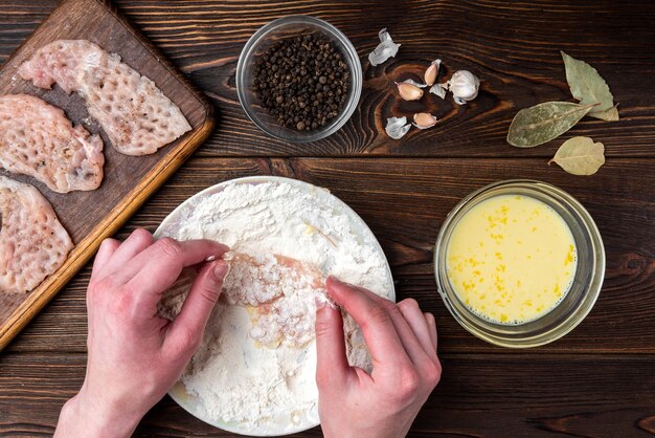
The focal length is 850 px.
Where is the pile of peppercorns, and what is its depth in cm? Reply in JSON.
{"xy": [301, 82], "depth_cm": 82.9}
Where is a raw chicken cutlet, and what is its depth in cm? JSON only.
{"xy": [110, 94], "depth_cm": 83.3}
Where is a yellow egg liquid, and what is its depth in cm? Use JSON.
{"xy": [511, 259], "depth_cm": 80.9}
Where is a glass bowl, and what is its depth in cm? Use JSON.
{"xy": [579, 284], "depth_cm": 81.6}
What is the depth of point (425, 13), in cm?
84.1
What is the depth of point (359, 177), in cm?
84.6
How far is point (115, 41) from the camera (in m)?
0.83
